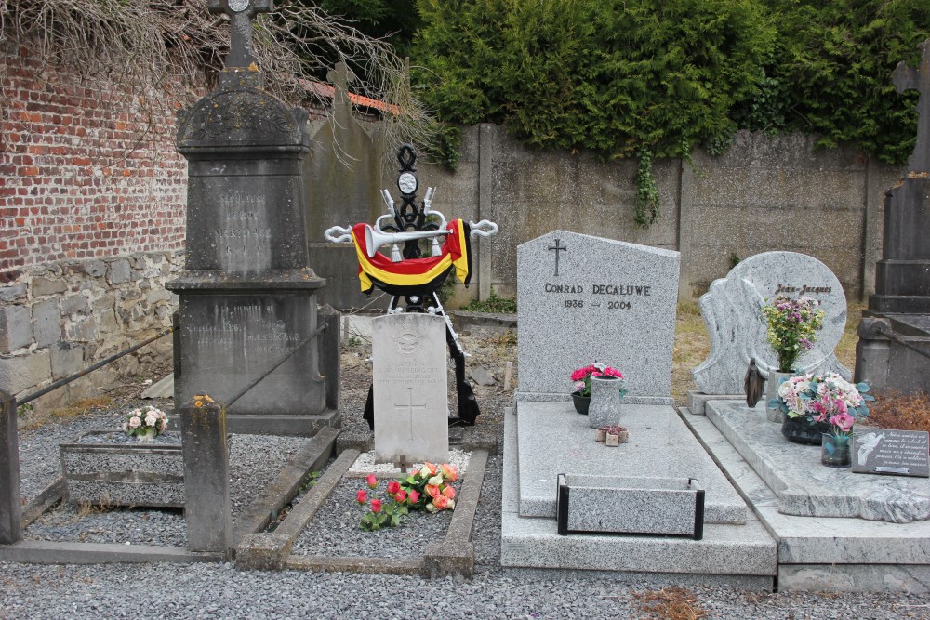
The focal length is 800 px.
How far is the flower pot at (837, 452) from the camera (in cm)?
481.2
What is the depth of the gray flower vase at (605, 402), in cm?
552.3
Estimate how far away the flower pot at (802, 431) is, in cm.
523.4
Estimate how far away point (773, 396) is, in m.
5.930
